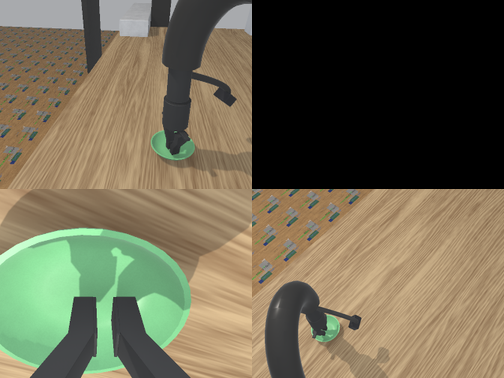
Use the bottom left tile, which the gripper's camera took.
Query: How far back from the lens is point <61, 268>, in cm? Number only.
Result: 14.5
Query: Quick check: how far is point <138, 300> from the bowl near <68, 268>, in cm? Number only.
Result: 4.4
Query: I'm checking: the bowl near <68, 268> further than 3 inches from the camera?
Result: Yes
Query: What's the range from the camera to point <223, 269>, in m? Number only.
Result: 0.165
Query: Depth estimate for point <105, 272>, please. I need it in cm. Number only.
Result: 15.0
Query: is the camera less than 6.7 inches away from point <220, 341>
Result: No
